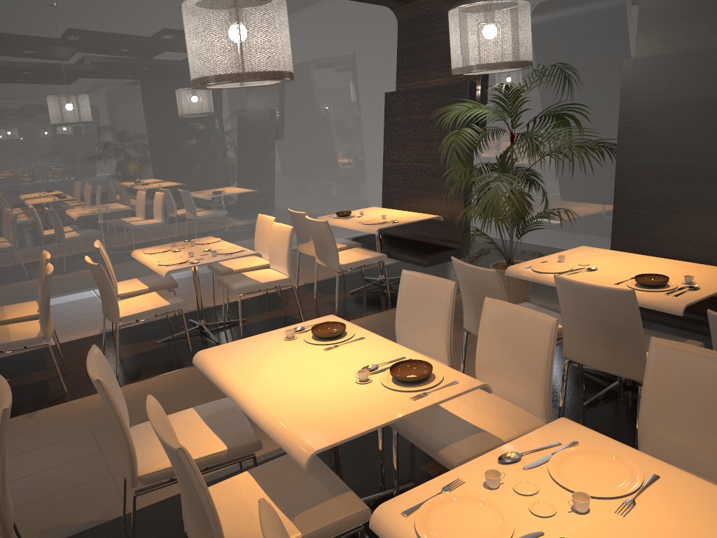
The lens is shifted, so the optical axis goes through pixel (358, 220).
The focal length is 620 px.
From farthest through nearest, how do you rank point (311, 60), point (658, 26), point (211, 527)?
point (311, 60), point (658, 26), point (211, 527)

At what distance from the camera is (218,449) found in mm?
2489

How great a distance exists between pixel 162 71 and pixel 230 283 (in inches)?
131

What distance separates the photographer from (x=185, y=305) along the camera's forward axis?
473 cm

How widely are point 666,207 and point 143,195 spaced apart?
552cm

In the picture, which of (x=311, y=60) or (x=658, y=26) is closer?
(x=658, y=26)

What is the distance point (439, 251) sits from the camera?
19.4ft

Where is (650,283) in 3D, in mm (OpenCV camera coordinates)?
(1504, 325, 3192)

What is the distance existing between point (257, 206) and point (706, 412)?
6.51 m

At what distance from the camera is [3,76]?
6.39 meters

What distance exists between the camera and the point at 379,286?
6.36 m

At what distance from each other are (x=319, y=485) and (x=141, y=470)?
29.1 inches

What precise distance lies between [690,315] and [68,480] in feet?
11.9

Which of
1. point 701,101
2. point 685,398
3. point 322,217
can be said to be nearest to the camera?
point 685,398

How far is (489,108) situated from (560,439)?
13.4 feet

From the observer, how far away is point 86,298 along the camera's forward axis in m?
6.91

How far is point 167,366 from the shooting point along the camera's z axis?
470 centimetres

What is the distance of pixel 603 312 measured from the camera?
2918 millimetres

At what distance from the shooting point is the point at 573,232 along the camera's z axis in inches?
267

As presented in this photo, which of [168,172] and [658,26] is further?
[168,172]

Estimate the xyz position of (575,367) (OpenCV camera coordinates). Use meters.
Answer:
(1.42, 0.96, 4.03)

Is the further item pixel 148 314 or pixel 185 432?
pixel 148 314

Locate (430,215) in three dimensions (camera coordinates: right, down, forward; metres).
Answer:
(0.71, -0.05, 6.04)
